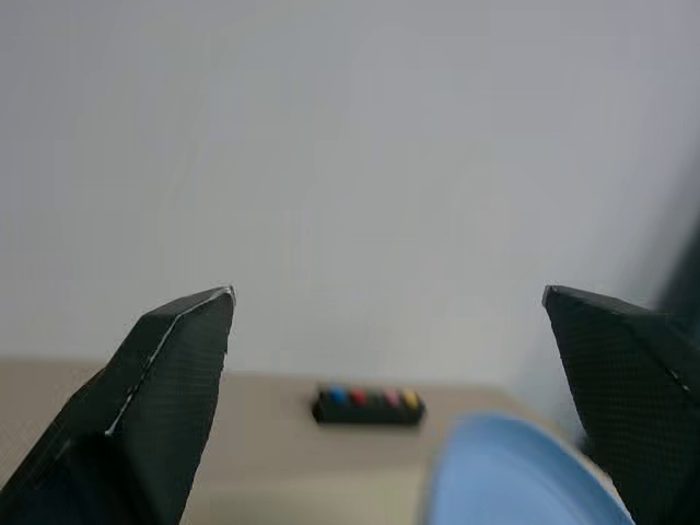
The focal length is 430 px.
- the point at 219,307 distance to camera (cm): 9.1
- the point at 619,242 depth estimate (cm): 86.4
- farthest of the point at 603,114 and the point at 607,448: point at 603,114
